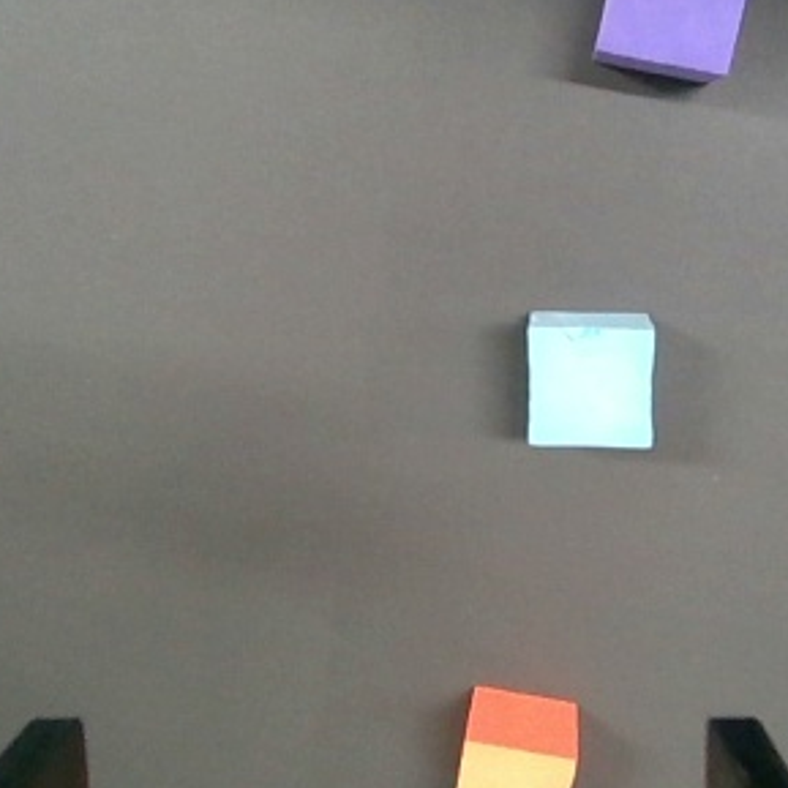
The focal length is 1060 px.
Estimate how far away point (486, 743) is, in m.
0.56
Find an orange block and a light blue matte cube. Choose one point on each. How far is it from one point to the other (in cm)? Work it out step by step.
Orange block: pixel (522, 740), depth ≈ 56.9 cm
Light blue matte cube: pixel (593, 358), depth ≈ 52.1 cm
Difference across the image ≈ 20.7 cm
Depth difference = 56.9 − 52.1 = 4.8 cm
Total distance = √(difference across the image² + depth difference²) = √(20.7² + 4.8²) = 21.2 cm
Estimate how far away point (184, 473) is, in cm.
60.9
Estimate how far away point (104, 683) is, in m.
0.64
